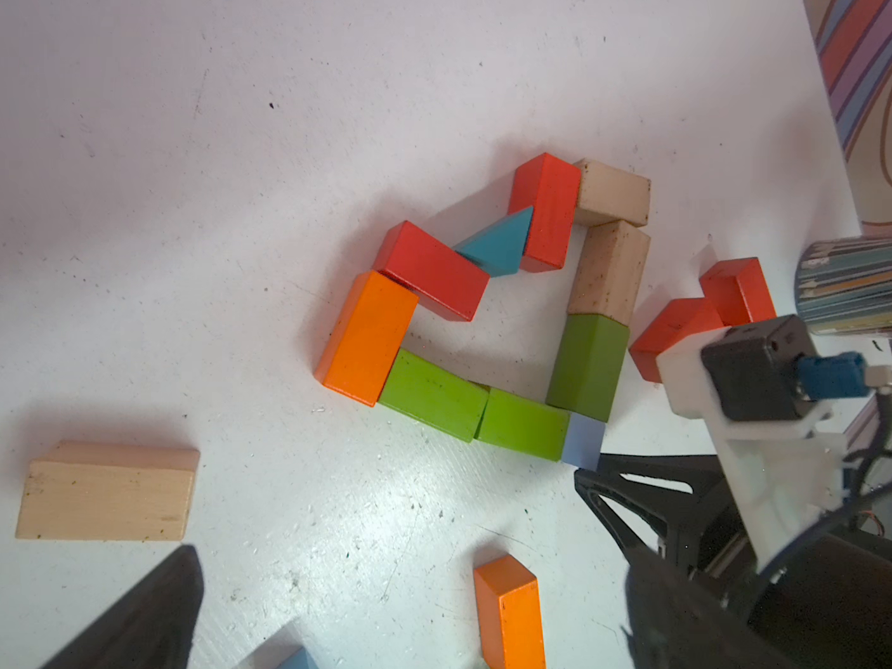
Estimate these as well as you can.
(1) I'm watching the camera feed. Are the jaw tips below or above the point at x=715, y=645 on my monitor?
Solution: above
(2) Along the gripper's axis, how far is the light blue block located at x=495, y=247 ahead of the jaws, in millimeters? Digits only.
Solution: 169
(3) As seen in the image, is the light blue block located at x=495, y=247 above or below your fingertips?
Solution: above
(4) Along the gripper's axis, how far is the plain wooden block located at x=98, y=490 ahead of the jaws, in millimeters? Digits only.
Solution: 64
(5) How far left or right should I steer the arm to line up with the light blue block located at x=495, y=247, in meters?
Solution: 0.049 right
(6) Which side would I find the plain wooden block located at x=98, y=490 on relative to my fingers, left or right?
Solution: left
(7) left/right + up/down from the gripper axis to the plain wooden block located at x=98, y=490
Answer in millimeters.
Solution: 126 left, 45 down
